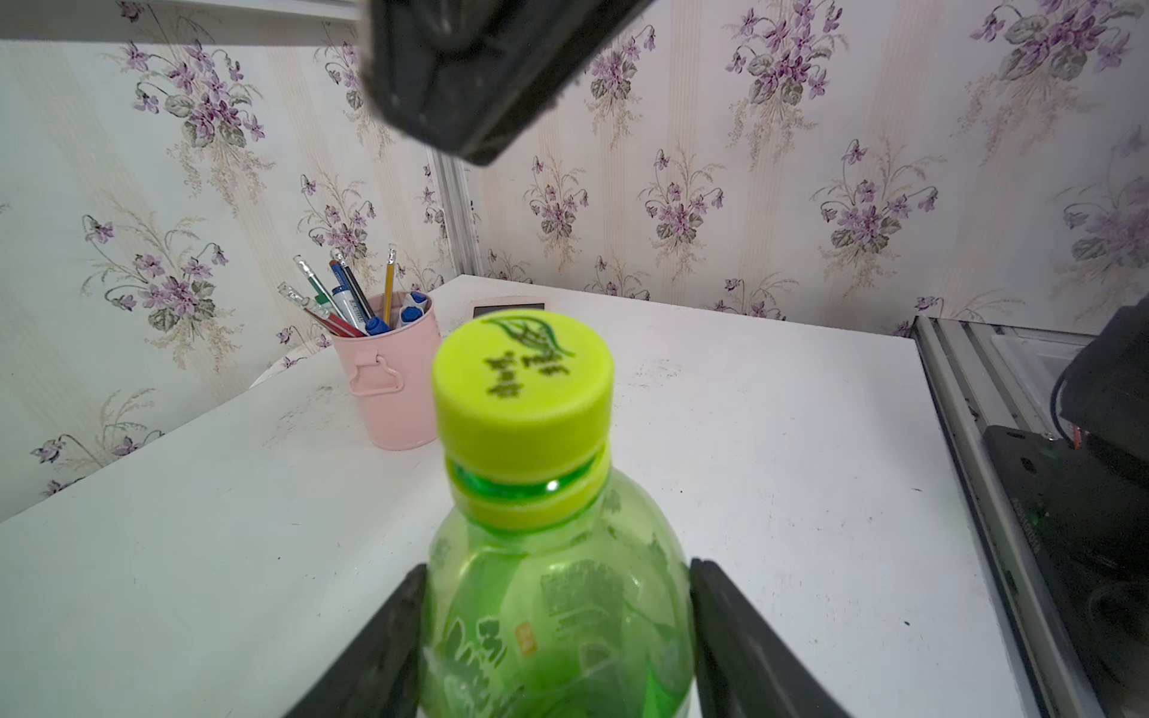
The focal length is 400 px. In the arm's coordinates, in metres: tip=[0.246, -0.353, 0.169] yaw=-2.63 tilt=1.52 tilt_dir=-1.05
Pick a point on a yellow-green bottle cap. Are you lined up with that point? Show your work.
Yellow-green bottle cap: at (522, 385)
Spot straight below the gripper: (568, 582)
Offset right in the image ≈ -0.003 m
Offset up in the image ≈ -0.004 m
Image right, in the arm's axes = (cos(yaw), sin(yaw)) = (cos(-2.63), sin(-2.63)) = (-0.872, -0.490)
Image up, in the arm's axes = (-sin(yaw), cos(yaw)) = (0.490, -0.872)
Move = offset right * image right + offset up * image up = -0.003 * (-0.872, -0.490) + (-0.004) * (0.490, -0.872) = (0.001, 0.005) m
New position = tip + move = (0.246, -0.353) + (0.001, 0.005) = (0.247, -0.348) m
Length of the move = sqrt(0.001^2 + 0.005^2) = 0.005 m
Lined up (within 0.02 m)? 0.005 < 0.02, so yes
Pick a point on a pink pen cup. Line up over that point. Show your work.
Pink pen cup: at (389, 373)
Spot straight below the gripper: (568, 582)
Offset right in the image ≈ -0.158 m
Offset up in the image ≈ 0.233 m
Image right, in the arm's axes = (cos(yaw), sin(yaw)) = (cos(-2.63), sin(-2.63)) = (-0.872, -0.490)
Image up, in the arm's axes = (-sin(yaw), cos(yaw)) = (0.490, -0.872)
Move = offset right * image right + offset up * image up = -0.158 * (-0.872, -0.490) + 0.233 * (0.490, -0.872) = (0.252, -0.126) m
New position = tip + move = (0.246, -0.353) + (0.252, -0.126) = (0.498, -0.479) m
Length of the move = sqrt(0.252^2 + (-0.126)^2) = 0.282 m
Already lined up (within 0.02 m)? 0.282 >= 0.02, so no
